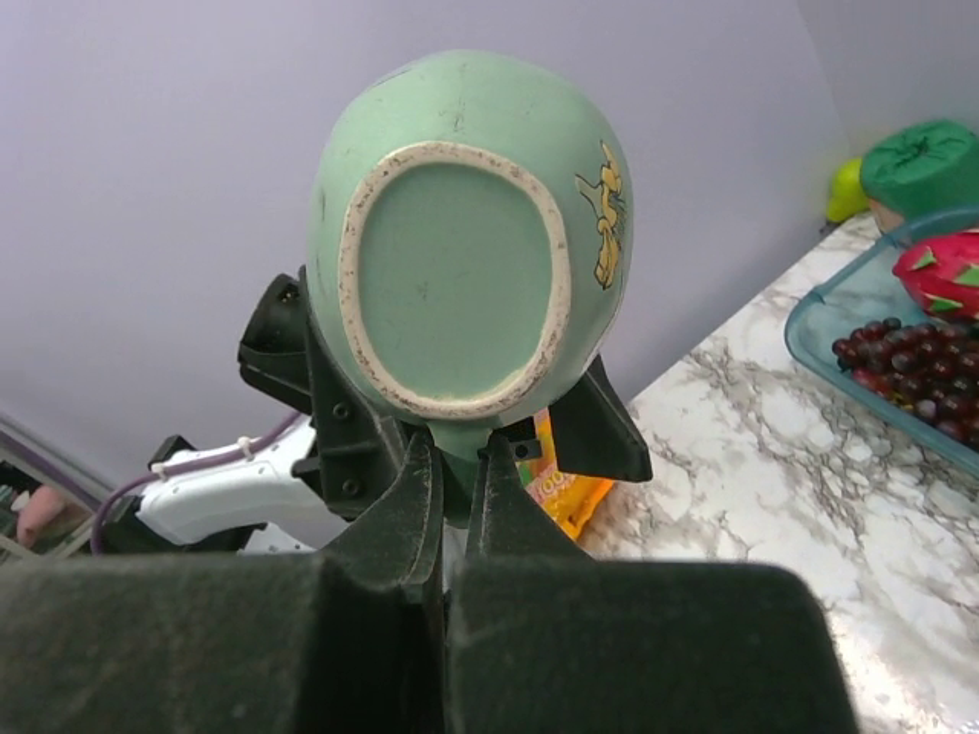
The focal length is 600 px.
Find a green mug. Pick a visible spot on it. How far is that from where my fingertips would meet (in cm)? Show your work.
Where the fingertips would meet: at (469, 449), depth ~ 14.9 cm
Green mug: at (470, 228), depth ~ 10.0 cm
Ahead = object depth - fingertip depth = 10.0 - 14.9 = -4.9 cm
Right of the fingertips ~ 0.2 cm
Down from the fingertips ~ -4.3 cm
Distance = sqrt(ahead**2 + right**2 + down**2) = sqrt((-4.9)**2 + 0.2**2 + (-4.3)**2) = 6.5 cm
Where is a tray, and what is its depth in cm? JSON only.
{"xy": [861, 294], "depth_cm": 67.7}
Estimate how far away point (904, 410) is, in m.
0.530
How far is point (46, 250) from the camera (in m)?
0.620
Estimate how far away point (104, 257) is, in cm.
63.8
